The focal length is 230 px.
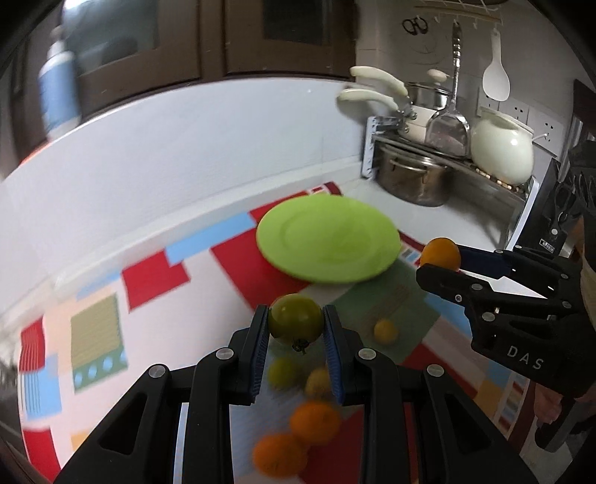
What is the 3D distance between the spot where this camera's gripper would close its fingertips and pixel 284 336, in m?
0.029

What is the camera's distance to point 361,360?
67 millimetres

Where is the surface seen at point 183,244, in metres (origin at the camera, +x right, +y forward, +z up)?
(-0.180, 0.337, 0.014)

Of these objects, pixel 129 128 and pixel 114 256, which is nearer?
pixel 129 128

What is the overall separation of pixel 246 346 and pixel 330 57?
593 mm

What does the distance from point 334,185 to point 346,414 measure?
41.5 cm

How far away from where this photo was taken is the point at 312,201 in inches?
16.48

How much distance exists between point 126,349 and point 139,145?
270 millimetres

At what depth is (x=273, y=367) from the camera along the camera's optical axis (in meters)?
0.183

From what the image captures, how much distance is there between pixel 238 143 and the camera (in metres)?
0.339

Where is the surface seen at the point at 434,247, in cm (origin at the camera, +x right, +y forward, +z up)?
(9.6, 13.7, 0.3)

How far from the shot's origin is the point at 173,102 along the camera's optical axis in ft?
0.772

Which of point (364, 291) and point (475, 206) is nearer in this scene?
point (364, 291)

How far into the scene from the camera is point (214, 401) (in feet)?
0.161

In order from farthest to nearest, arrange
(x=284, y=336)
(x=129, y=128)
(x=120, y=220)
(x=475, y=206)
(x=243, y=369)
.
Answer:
1. (x=475, y=206)
2. (x=120, y=220)
3. (x=129, y=128)
4. (x=284, y=336)
5. (x=243, y=369)

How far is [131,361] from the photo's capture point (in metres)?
0.194

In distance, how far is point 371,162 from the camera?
51.1cm

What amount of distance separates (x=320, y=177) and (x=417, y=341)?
0.376 metres

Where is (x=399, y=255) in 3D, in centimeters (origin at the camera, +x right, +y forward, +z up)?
(16.0, 32.6, -0.5)

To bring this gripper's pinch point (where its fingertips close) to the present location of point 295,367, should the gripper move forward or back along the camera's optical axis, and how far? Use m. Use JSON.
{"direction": "forward", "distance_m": 0.057}

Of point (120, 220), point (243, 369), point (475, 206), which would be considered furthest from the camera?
point (475, 206)

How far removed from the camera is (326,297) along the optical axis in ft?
0.894

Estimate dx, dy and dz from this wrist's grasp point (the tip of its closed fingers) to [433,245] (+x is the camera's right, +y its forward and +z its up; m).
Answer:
(0.096, 0.009, 0.040)

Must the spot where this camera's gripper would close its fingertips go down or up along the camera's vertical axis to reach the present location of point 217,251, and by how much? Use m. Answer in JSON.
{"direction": "up", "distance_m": 0.037}

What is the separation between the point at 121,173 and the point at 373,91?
47.0 cm

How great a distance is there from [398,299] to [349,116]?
41.0 centimetres

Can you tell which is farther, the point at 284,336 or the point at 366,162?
the point at 366,162
